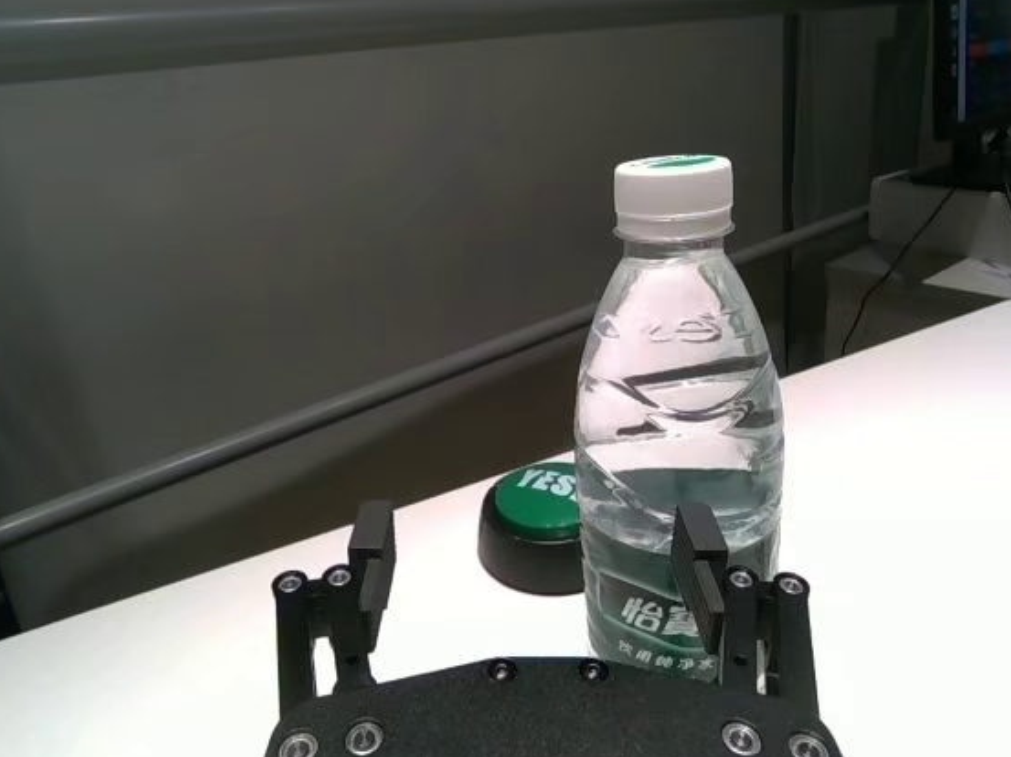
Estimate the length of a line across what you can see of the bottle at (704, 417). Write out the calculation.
Physical size ≈ 5.9 cm
Opposite edges: (574, 417), (783, 417)
Apparent size = 783 − 574 = 209 px
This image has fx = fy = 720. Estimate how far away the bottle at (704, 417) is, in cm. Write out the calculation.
Distance = focal length × physical size ÷ apparent size = 720 × 5.9 ÷ 209 = 20.3 cm
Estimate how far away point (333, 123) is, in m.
0.834
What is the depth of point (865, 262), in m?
1.069
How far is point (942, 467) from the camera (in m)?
0.436
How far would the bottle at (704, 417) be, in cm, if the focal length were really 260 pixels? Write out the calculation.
Distance = focal length × physical size ÷ apparent size = 260 × 5.9 ÷ 209 = 7.3 cm
